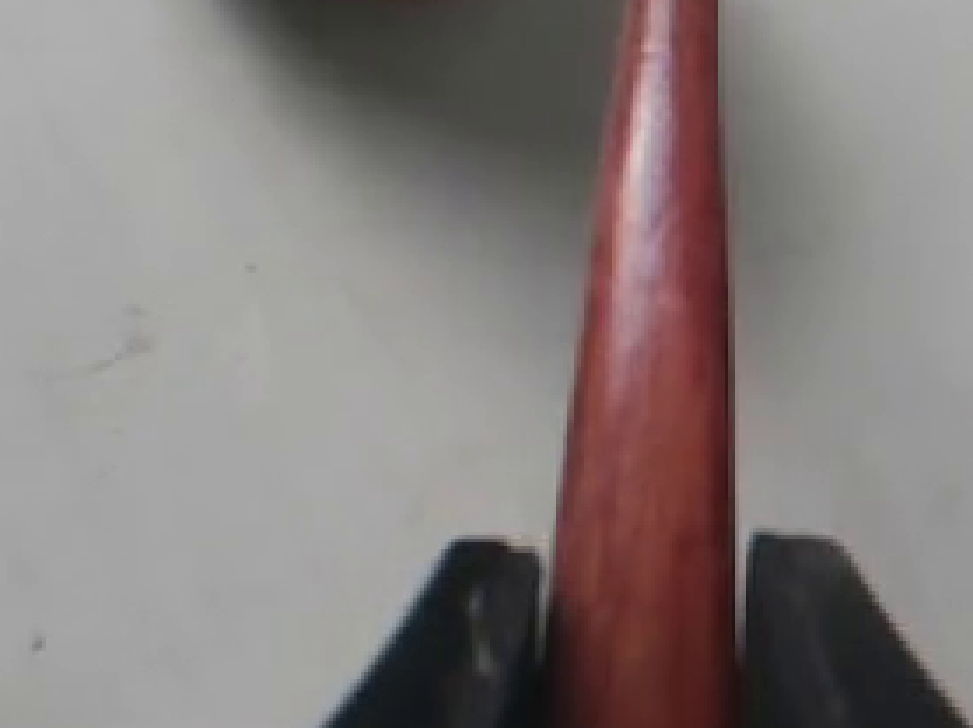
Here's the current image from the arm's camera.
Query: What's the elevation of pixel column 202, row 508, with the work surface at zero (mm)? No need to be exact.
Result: 0
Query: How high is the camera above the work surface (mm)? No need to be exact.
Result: 260
